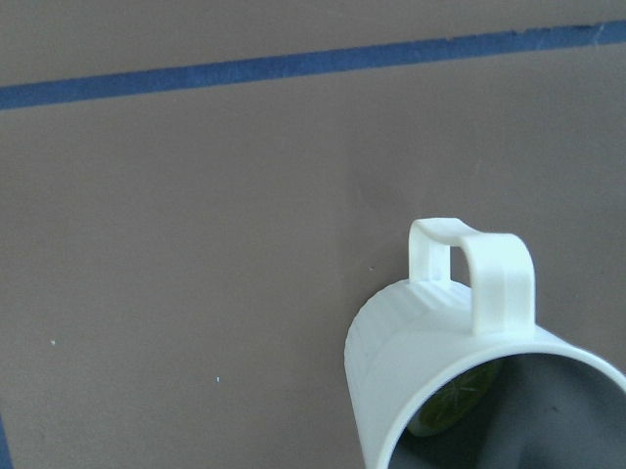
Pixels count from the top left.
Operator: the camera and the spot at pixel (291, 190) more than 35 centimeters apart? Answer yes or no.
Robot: No.
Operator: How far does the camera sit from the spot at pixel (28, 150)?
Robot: Roughly 20.0 centimeters.
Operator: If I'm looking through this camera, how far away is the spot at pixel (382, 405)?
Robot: Roughly 14.1 centimeters.
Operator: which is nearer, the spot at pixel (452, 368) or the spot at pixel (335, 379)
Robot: The spot at pixel (452, 368).
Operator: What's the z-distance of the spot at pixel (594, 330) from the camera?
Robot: Roughly 22.3 centimeters.
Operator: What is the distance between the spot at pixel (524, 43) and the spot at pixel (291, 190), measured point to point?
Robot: Roughly 12.4 centimeters.
